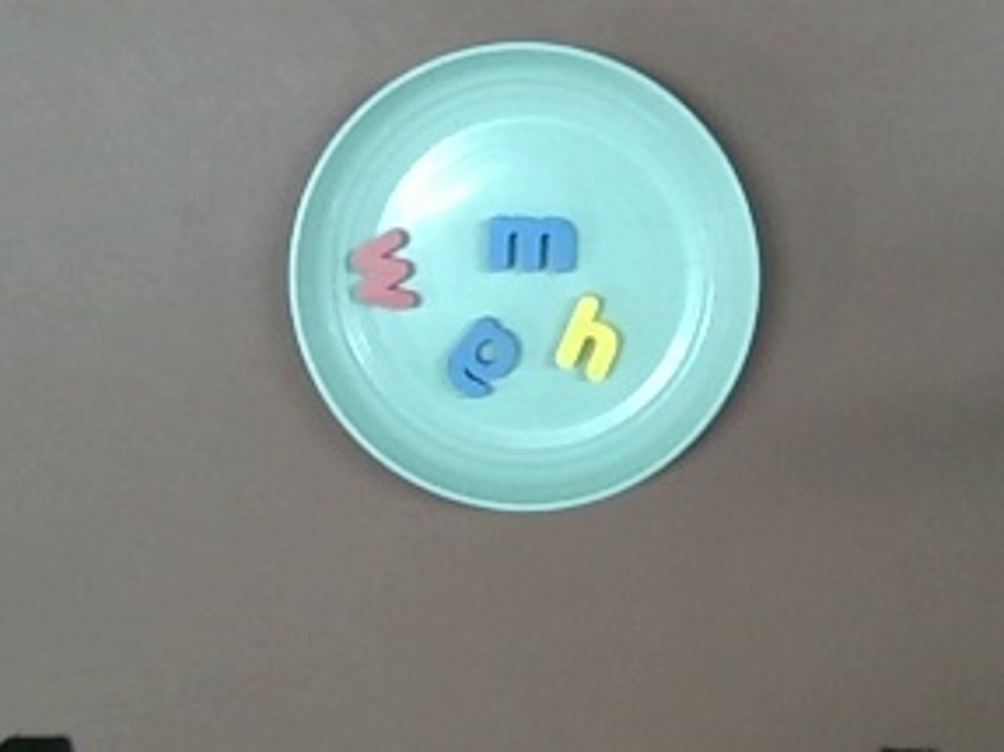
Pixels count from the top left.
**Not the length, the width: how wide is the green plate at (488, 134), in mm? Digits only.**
202

